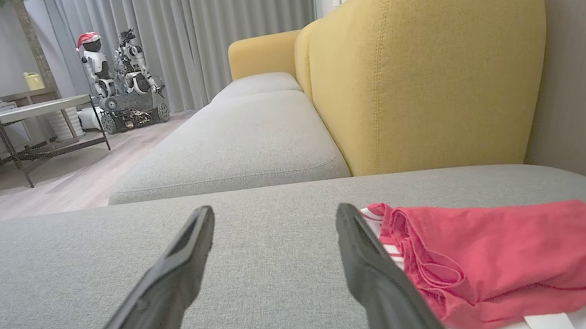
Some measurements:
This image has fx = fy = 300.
So how far away from us is the surface at <450, 243> in this picture? No need to be exact. Tell me briefly.
About 24 centimeters.

Tell me how far into the scene the surface at <398, 134> sits, measured from the camera. No need to be exact. Tell me briefly.
57 centimeters.

What's the extra depth of the surface at <71, 8> beyond the surface at <256, 182>? No need to be exact. Answer in a sentence.
It's 266 centimeters farther away.

Range to the surface at <457, 122>? No need to be exact. Answer in a sentence.
It's 55 centimeters away.

If you measured from the camera, would the surface at <67, 103> or the surface at <160, 181> be closer? Tell me briefly.
Going with the surface at <160, 181>.

